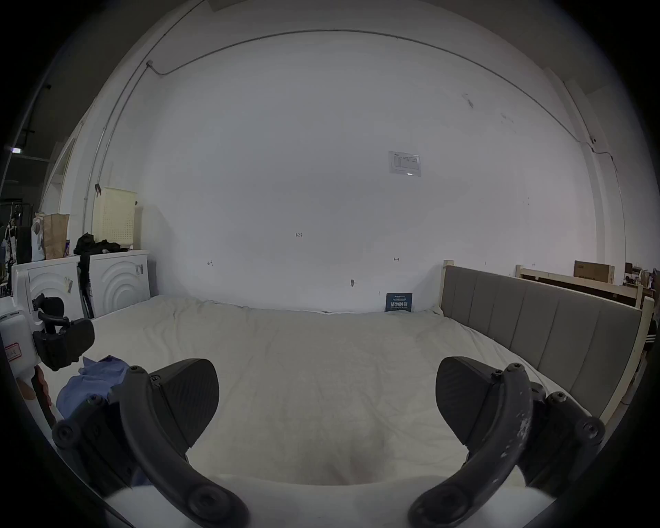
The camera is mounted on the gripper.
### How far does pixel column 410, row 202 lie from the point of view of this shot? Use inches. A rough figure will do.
Approximately 45 inches.

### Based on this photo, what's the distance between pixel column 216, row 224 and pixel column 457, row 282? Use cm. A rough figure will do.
Approximately 154 centimetres.

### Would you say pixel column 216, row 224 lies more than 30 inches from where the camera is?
Yes.

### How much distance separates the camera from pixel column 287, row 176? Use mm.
Approximately 1137 millimetres.

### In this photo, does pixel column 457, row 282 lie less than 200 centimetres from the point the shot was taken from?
Yes.

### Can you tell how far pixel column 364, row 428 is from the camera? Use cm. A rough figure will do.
Approximately 32 centimetres.

